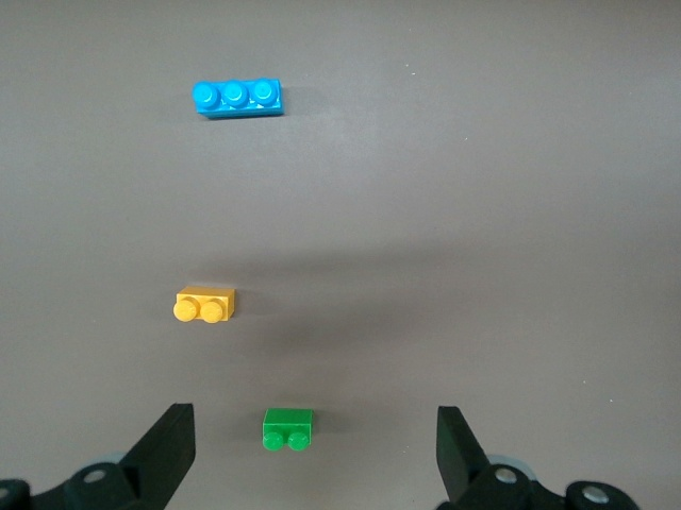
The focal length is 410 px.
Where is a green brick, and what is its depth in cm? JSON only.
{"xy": [284, 425], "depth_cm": 53.6}
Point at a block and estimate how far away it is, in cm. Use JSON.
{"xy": [235, 98], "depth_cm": 44.7}
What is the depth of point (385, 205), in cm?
52.4
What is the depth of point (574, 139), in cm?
51.8
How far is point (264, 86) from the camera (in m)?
0.445
